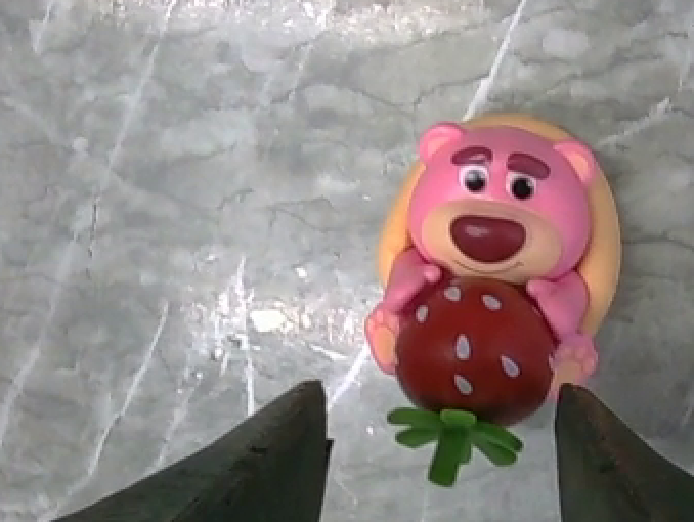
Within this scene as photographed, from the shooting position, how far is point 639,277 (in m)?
0.18

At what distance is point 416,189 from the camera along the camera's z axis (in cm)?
16.4

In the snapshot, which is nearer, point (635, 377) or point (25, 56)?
point (635, 377)

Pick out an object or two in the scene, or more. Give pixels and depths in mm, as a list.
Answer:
- pink bear toy (488, 279): 153 mm

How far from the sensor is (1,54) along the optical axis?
0.720 ft

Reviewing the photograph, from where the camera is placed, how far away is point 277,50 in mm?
197

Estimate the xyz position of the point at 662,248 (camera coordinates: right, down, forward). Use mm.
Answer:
(72, -3, 177)

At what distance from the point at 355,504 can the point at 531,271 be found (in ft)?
0.30

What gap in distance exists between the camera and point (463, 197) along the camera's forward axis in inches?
6.06

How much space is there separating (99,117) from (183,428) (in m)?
0.08

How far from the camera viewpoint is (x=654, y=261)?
0.18 m

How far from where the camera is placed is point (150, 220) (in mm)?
215

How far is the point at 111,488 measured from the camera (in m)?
0.23

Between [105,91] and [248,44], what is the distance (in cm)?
4.0

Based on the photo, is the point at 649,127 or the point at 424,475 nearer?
the point at 649,127

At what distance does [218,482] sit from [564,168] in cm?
9.1

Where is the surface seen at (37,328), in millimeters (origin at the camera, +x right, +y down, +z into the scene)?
(-83, 19, 231)

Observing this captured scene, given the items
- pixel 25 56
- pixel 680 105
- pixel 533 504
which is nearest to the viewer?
pixel 680 105
